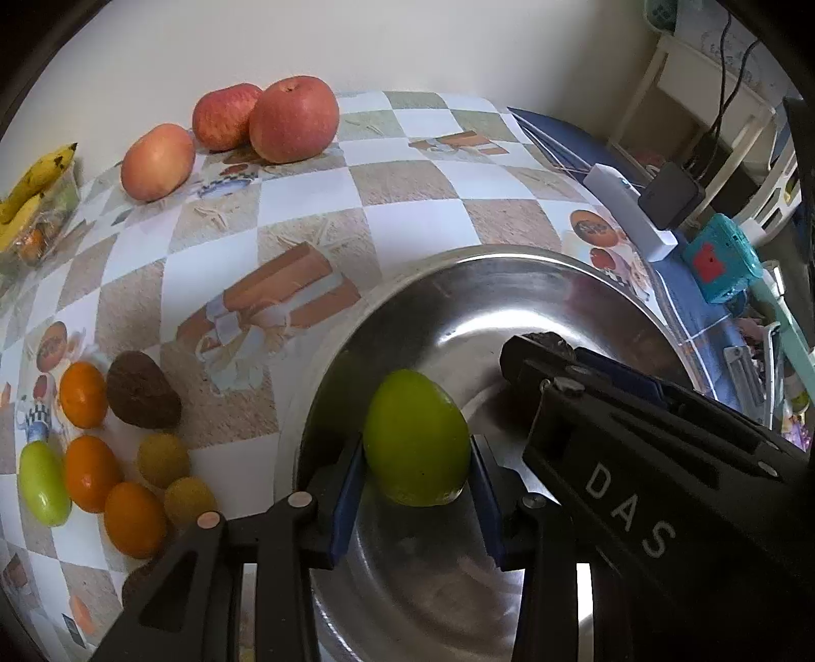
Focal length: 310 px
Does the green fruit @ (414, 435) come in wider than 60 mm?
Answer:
No
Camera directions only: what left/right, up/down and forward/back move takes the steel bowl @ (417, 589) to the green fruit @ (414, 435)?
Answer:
Left 1 mm, up 74 mm, back 7 mm
